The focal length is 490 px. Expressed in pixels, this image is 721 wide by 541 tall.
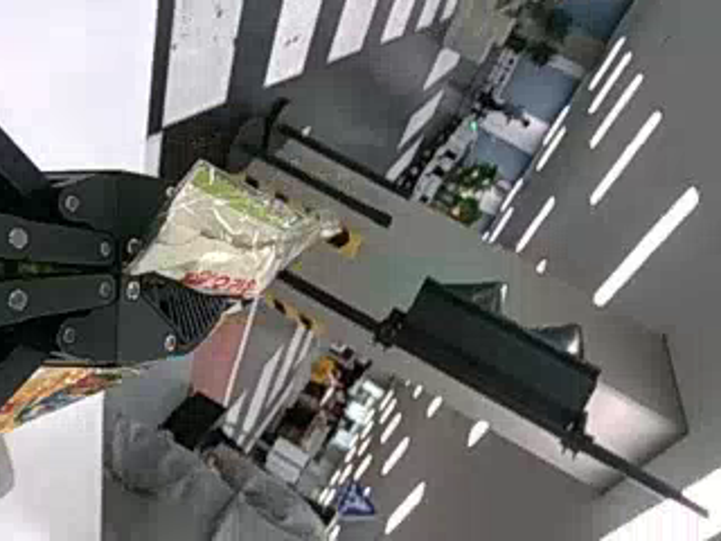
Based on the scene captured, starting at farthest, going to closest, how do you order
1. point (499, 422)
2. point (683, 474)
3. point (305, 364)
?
point (305, 364)
point (499, 422)
point (683, 474)

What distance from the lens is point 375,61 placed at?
12.682 ft

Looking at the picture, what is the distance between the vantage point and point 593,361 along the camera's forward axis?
251.2 centimetres

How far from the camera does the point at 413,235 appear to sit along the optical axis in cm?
281.9

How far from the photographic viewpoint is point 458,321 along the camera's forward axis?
5.739ft

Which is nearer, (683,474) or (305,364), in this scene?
(683,474)

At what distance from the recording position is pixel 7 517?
2.898 ft

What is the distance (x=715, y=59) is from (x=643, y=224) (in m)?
1.969

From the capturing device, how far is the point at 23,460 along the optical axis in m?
0.822

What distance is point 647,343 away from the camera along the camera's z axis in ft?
9.239

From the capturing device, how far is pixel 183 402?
12.906ft

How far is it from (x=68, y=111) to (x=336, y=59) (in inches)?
113.35

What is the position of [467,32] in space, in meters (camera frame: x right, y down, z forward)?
(1.289, -2.862, 5.782)

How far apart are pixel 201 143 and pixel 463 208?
8485mm

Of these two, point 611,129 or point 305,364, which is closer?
point 611,129

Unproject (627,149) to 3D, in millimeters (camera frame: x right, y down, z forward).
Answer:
(3205, -1449, 5684)

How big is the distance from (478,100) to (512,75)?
3.406ft

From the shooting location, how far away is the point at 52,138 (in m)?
0.493

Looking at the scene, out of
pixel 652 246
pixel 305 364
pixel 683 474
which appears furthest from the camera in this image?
pixel 305 364

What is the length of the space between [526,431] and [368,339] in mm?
1030

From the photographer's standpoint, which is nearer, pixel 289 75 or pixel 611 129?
pixel 289 75

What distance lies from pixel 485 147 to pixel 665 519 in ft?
39.089

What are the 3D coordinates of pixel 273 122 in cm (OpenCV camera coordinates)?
(-47.6, -81.6, 271.8)
